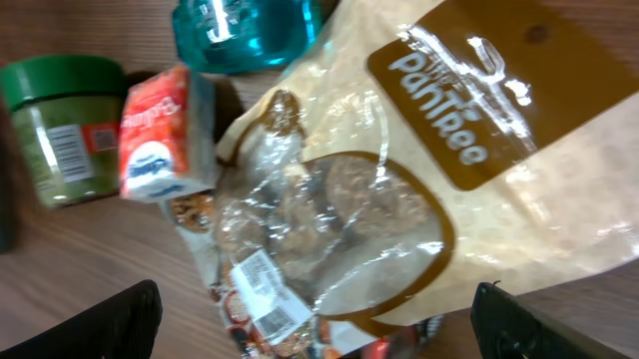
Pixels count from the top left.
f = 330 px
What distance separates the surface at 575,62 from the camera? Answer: 11.4 centimetres
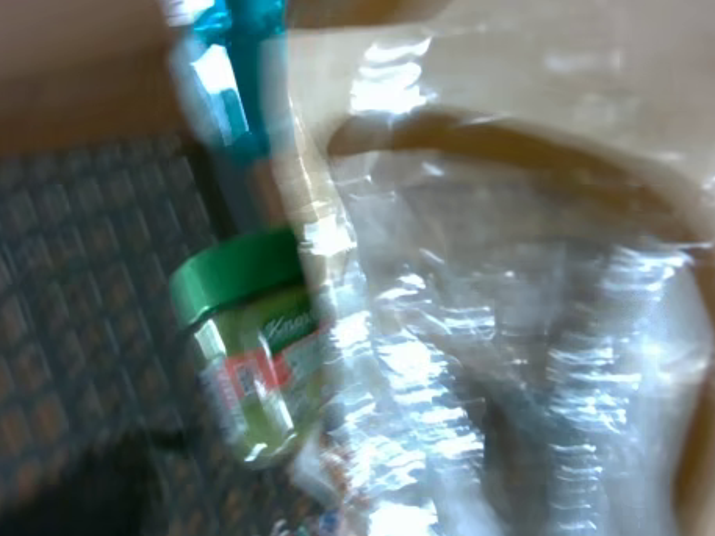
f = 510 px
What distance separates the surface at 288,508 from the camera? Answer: 37.2 centimetres
